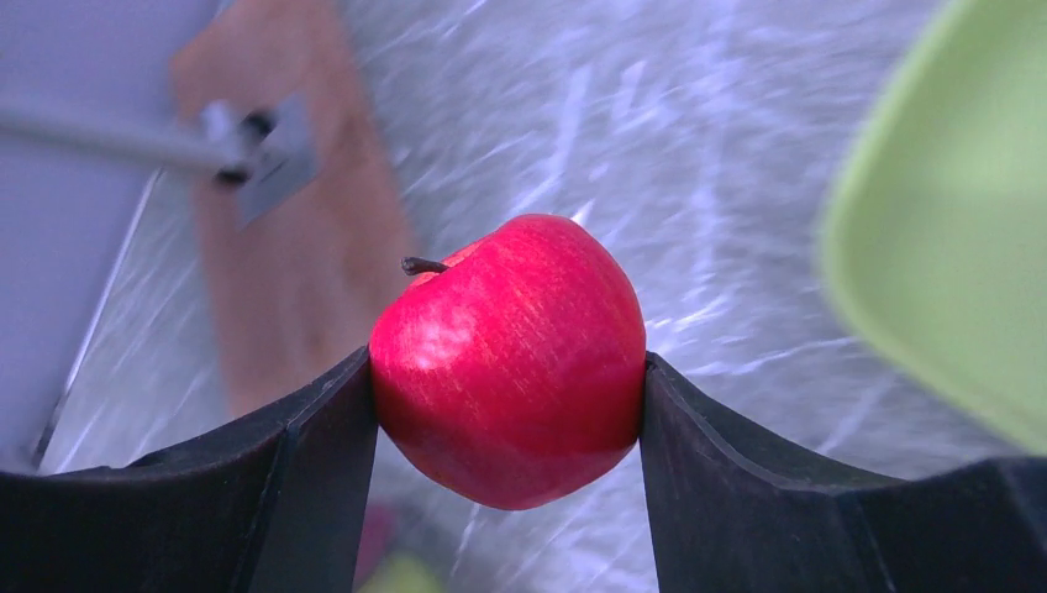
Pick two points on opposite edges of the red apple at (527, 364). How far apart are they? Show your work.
True size ≈ 6.8 cm
Opposite edges: (396, 442), (637, 300)
Size in pixels = √((637 − 396)² + (442 − 300)²) = 280 px
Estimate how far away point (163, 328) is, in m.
0.542
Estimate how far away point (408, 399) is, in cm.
12.1
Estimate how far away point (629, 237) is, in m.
0.370
